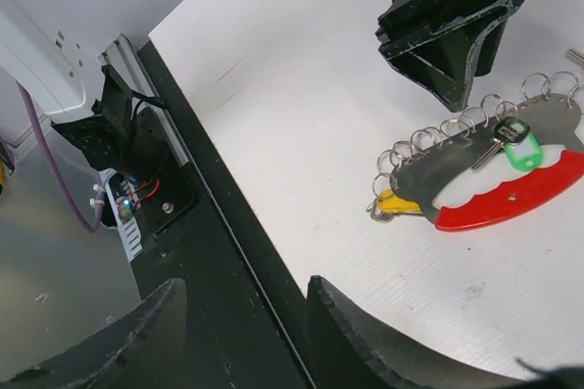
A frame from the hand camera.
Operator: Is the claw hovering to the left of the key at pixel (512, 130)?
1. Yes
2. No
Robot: 1. Yes
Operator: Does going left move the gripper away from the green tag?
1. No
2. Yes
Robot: 2. Yes
